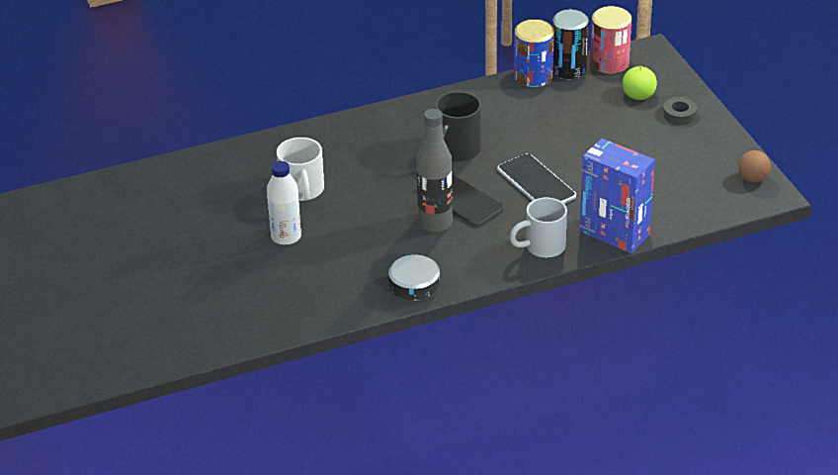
Checking: how far is the can @ (570, 45) from the mug @ (460, 124)? approx. 1 foot
What depth does the camera see the can @ (570, 45) at? approx. 12 feet
Quick one: the spot at (698, 320) or the spot at (583, 70), which is farther out from the camera? the spot at (698, 320)
Checking: how far is the spot at (292, 300) from my camera right now? approx. 11 feet
Give me the depth of the mug @ (460, 124). approx. 11 feet
I need to know: is the spot at (62, 394) over 5.2 feet from the camera? (yes/no) yes
